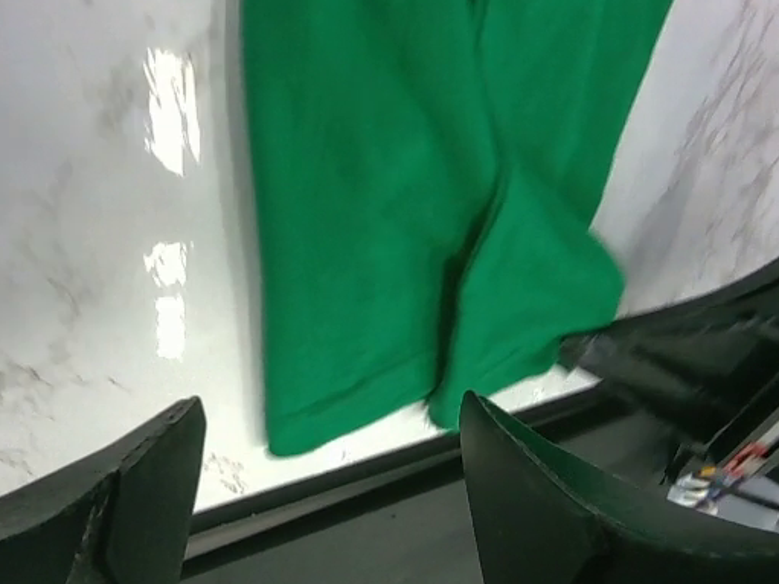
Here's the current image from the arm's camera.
- Please report the distance between the fingertips and the green cloth @ (439, 107). In cm, please. Round it.
- Close to 11 centimeters.
